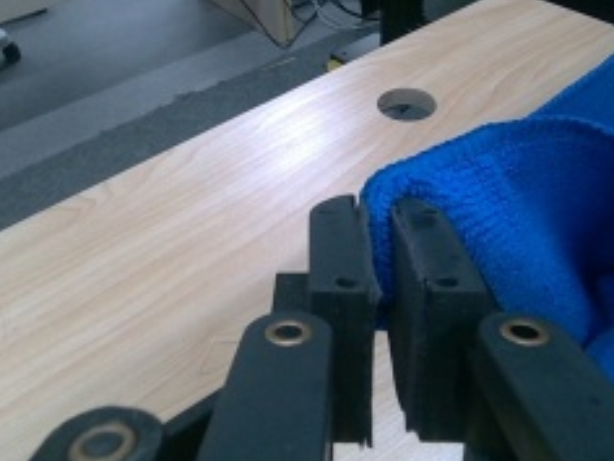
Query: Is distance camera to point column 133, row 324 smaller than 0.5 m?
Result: Yes
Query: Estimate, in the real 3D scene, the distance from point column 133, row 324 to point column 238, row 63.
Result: 1.451 m or so.
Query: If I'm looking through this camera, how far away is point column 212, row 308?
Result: Depth: 0.337 m.
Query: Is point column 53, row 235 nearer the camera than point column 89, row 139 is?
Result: Yes
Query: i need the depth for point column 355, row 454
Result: Roughly 0.273 m from the viewpoint.
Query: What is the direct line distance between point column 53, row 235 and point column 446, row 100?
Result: About 0.323 m apart.
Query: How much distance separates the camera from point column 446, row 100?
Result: Close to 0.472 m.
